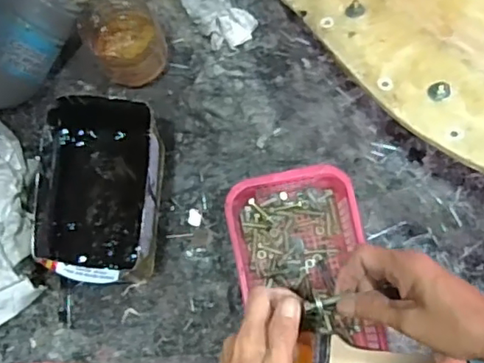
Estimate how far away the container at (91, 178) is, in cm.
59.0
